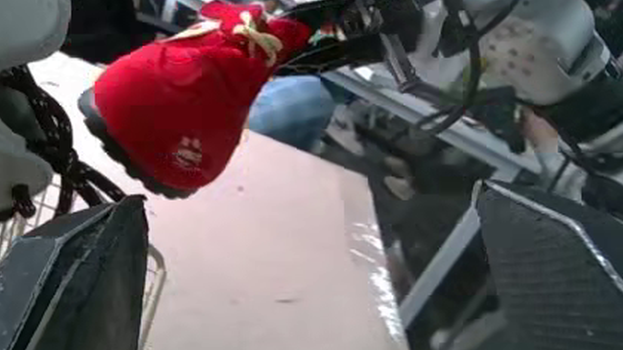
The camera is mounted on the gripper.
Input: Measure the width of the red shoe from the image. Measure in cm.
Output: roughly 6.0 cm
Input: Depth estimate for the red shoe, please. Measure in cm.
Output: roughly 26.2 cm
